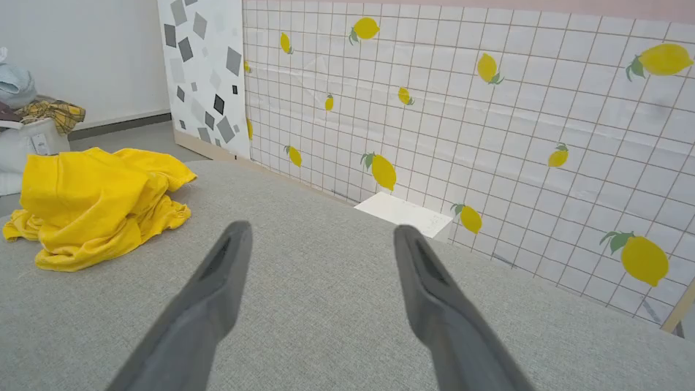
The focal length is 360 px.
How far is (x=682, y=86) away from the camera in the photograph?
0.617 meters

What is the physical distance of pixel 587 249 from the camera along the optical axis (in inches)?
30.61

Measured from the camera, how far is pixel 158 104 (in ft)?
6.068

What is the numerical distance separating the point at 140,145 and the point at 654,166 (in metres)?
1.748

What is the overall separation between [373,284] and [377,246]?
0.233 feet

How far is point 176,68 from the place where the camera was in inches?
55.73

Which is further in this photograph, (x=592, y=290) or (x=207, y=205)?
(x=592, y=290)

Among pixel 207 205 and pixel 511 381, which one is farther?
pixel 207 205

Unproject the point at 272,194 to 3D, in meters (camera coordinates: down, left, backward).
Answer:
(-0.001, 0.104, -0.492)

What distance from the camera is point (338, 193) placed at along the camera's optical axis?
1115 millimetres

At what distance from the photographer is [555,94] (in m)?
0.723

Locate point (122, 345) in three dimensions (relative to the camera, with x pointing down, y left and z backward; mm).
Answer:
(111, 166, -245)

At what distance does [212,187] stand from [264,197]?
0.276ft

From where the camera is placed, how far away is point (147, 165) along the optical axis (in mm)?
425

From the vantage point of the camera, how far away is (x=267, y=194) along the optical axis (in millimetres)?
489

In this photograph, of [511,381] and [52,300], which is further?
[52,300]

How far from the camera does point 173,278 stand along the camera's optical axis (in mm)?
311

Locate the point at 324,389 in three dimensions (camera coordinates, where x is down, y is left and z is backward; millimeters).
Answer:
(128, 15, -233)

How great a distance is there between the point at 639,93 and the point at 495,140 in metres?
0.247

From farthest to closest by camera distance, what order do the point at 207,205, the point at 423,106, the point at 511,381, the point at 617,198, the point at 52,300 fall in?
1. the point at 423,106
2. the point at 617,198
3. the point at 207,205
4. the point at 52,300
5. the point at 511,381

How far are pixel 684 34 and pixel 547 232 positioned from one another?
1.344ft

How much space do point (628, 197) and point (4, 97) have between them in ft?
5.532

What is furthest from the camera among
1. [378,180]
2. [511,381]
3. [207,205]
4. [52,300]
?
[378,180]
